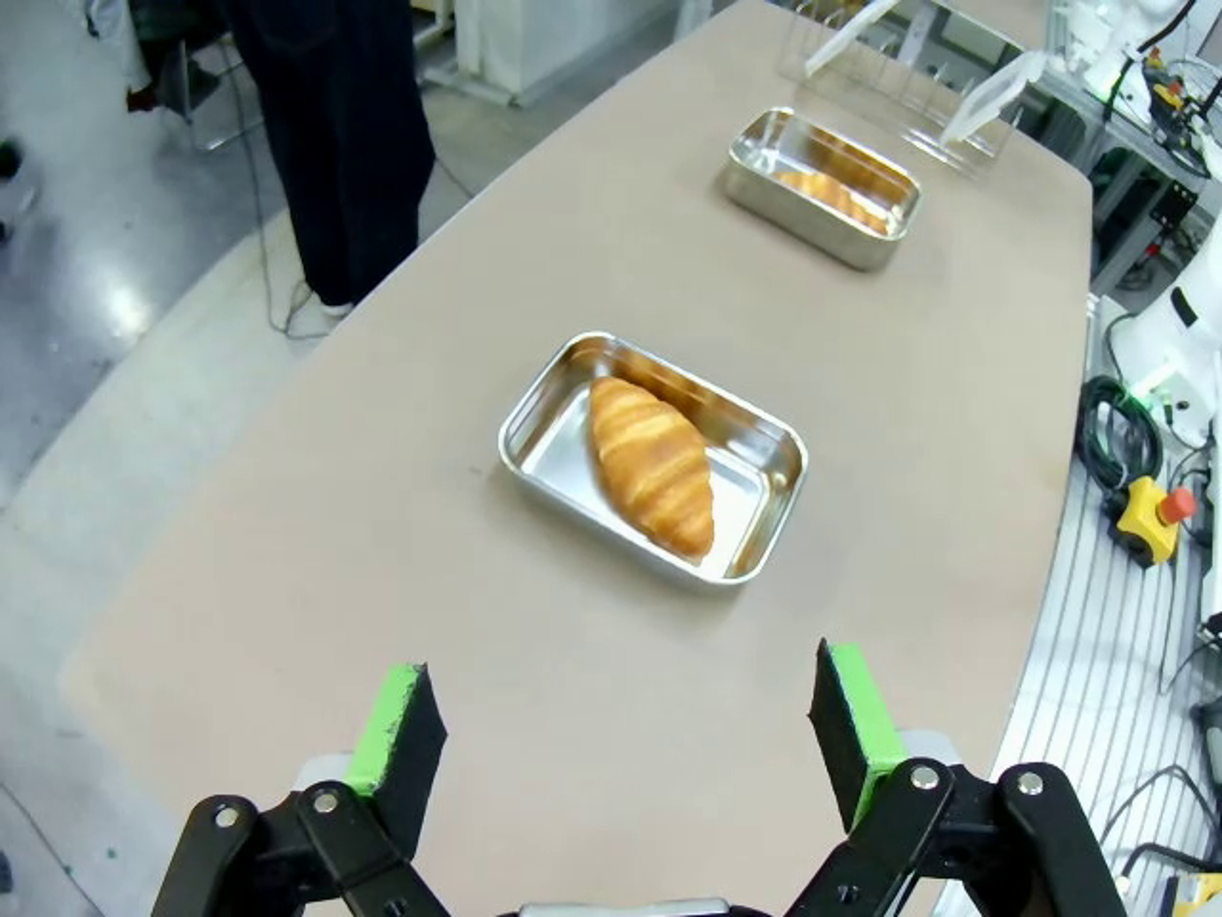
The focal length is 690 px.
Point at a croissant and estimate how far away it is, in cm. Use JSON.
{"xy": [652, 457], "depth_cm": 45.0}
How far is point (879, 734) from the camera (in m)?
0.105
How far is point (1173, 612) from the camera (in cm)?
64.2
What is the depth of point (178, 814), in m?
0.345
